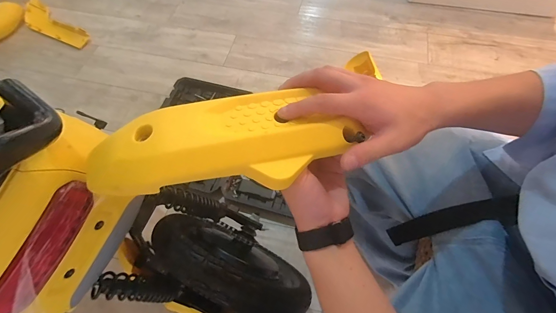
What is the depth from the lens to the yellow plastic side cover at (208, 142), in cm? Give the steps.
Opposite edges: (85, 168), (365, 135)
Actual span across the view ~ 28.8 cm
Span in the image = sqrt((365 - 85)**2 + (168 - 135)**2) = 282 px
Focal length ~ 280 px
Depth = focal length * actual span / span in the image = 280 * 28.8 / 282 = 28.6 cm
